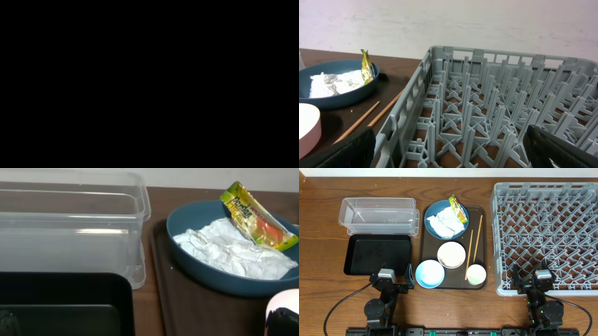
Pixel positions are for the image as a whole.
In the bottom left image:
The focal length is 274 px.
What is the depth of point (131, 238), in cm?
30.8
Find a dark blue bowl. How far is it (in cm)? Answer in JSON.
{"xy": [223, 281], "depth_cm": 32.5}
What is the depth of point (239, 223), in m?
0.446
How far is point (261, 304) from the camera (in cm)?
33.6
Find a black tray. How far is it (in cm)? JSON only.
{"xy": [39, 289], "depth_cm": 30.1}
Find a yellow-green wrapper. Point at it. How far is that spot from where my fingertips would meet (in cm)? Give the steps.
Where the fingertips would meet: pixel (138, 323), depth: about 9.5 cm
Yellow-green wrapper: pixel (253, 220), depth: about 43.7 cm
Ahead = object depth - fingertip depth = 43.7 - 9.5 = 34.2 cm
Right of the fingertips: about 18.0 cm
Down from the fingertips: about -4.4 cm
Straight-line distance = sqrt(ahead^2 + right^2 + down^2) = sqrt(34.2^2 + 18.0^2 + (-4.4)^2) = 38.9 cm
